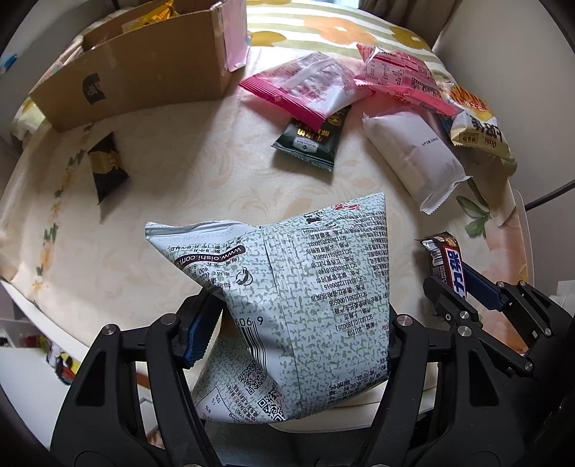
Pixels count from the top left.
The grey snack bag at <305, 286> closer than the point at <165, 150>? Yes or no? yes
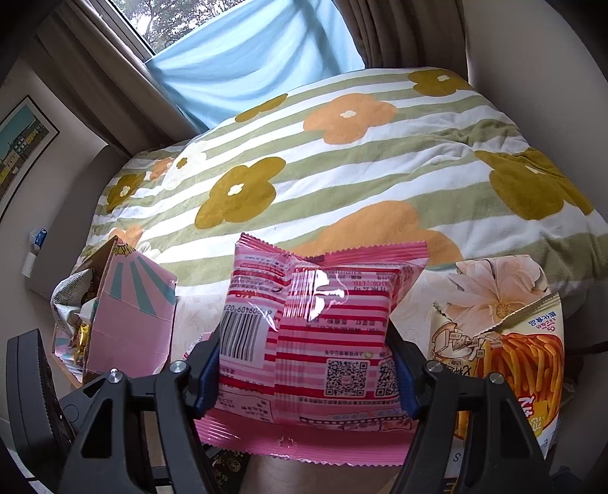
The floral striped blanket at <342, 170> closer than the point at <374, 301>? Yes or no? no
